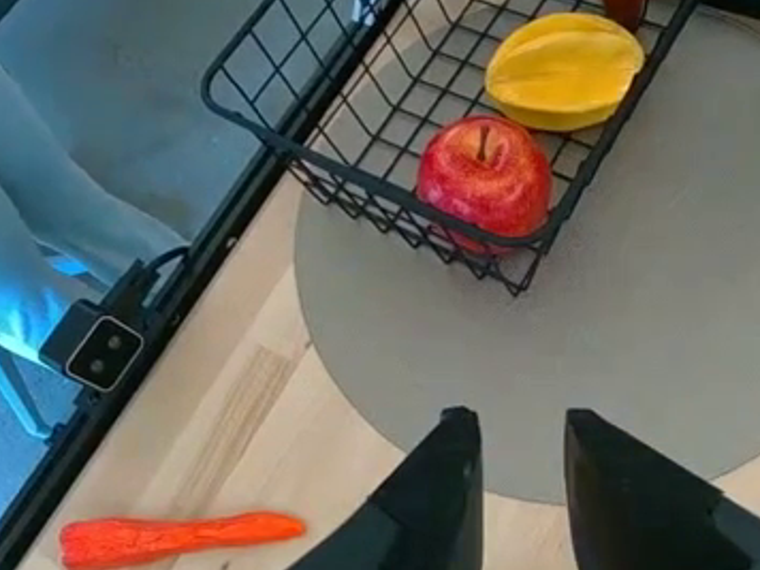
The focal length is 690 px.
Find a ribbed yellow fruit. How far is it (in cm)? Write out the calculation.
Position in the image: (564, 65)
Edges: (509, 38), (618, 105)
Size in pixels = √((618 − 509)² + (105 − 38)²) = 128 px
Real size ≈ 8.5 cm
Depth = focal length × real size / size in pixels = 690 × 8.5 / 128 = 45.8 cm
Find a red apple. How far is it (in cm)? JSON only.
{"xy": [485, 180], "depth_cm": 39.3}
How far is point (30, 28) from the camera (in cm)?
172.9
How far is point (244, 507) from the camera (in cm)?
41.9
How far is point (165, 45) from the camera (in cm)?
163.2
